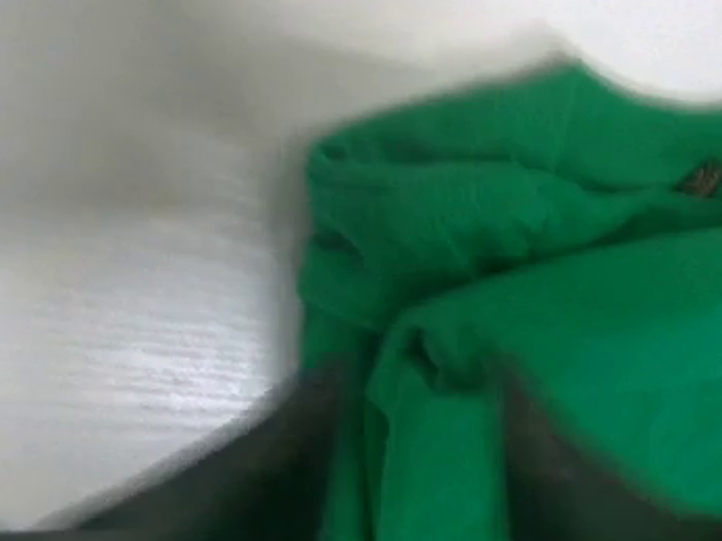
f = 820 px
Q: Does the camera see the surface at (177, 150) at a greater distance than the surface at (600, 171)?
A: Yes B: No
A: B
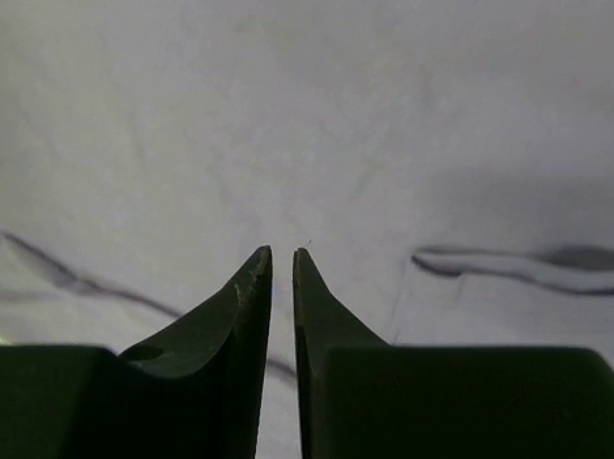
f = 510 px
Q: Does the camera see the surface at (297, 425) at a greater distance than the surface at (572, 166)?
A: No B: Yes
A: B
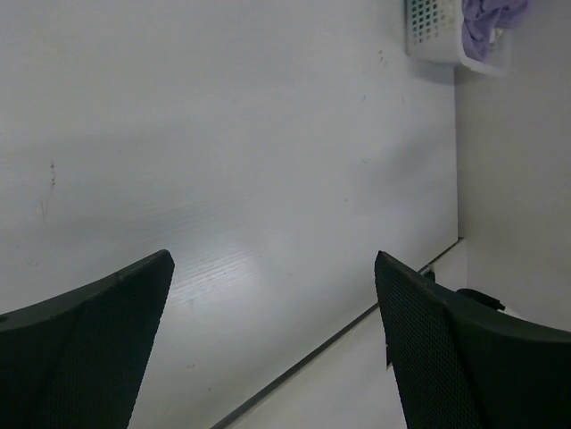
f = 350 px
Q: Does the camera see the surface at (157, 357) at a greater distance than the surface at (453, 288)?
A: Yes B: No
A: B
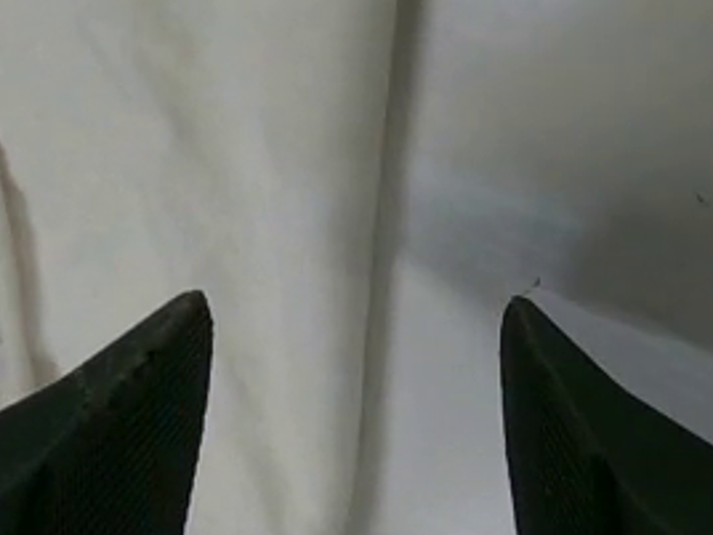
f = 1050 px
Q: Does the camera see the surface at (267, 214) at a greater distance than the surface at (610, 459)?
A: No B: Yes
A: B
